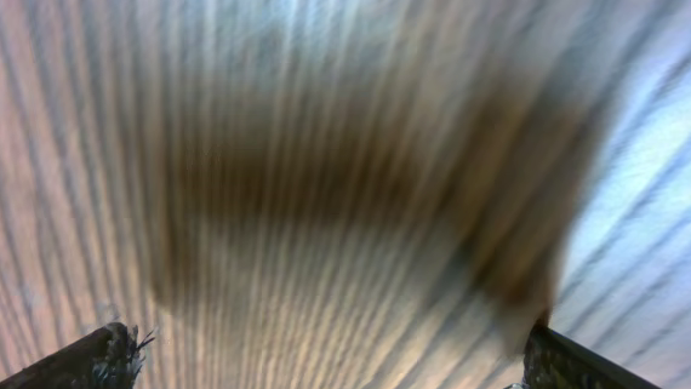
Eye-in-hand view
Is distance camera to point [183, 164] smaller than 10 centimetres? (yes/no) Yes
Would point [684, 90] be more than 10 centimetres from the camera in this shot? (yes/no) No
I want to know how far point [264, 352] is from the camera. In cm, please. I'd say 11.5 centimetres.
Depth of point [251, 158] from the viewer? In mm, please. Maybe 79 millimetres.
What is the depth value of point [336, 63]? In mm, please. I'd estimate 67 millimetres.
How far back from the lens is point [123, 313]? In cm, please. Around 11.4 centimetres.
